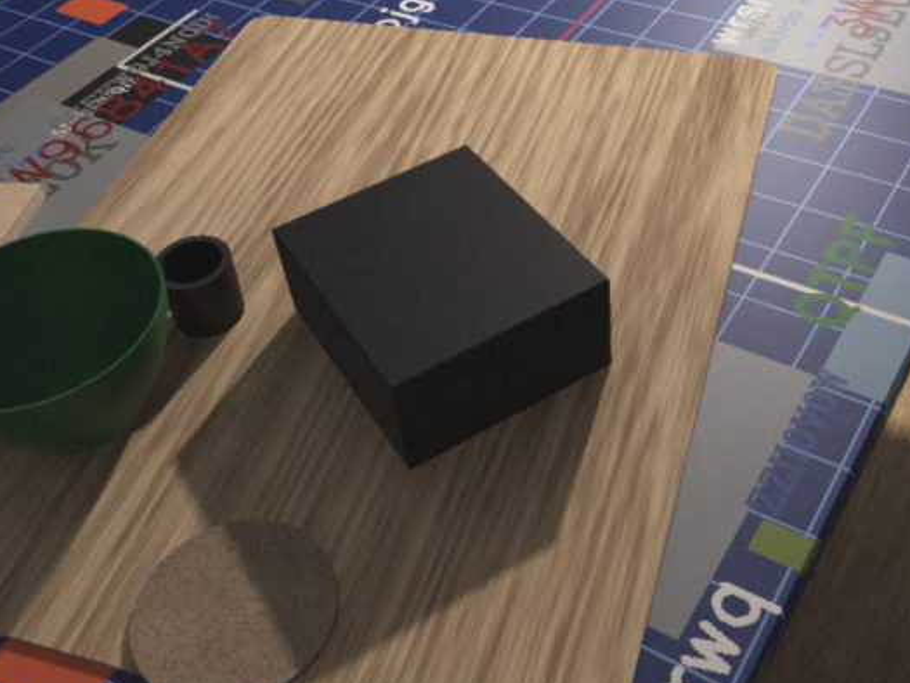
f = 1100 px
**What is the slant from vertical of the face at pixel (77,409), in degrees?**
13

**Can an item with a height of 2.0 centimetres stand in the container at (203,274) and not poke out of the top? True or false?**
True.

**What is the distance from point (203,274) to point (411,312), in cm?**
15.2

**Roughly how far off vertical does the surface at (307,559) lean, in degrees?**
90

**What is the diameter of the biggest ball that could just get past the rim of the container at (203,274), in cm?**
3.2

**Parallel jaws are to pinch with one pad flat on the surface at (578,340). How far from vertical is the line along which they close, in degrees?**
90

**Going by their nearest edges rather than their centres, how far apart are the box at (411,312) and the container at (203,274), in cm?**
2.6

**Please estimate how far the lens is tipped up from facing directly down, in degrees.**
44

